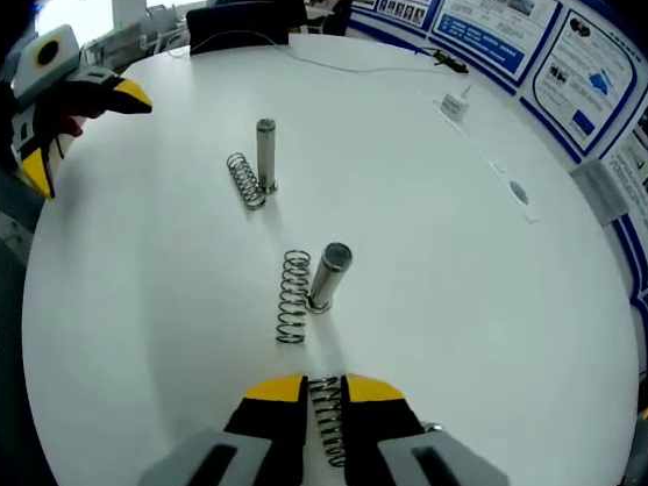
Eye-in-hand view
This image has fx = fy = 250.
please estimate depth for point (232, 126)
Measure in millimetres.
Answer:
Somewhere near 216 millimetres.
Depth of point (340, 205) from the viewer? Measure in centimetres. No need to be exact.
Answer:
It's roughly 18 centimetres from the lens.
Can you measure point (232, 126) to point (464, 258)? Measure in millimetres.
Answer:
Close to 248 millimetres.
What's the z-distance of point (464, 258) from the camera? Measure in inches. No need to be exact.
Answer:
Maybe 7 inches.
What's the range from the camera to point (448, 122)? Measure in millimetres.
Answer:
Maybe 314 millimetres.
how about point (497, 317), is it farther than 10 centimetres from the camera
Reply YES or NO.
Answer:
YES
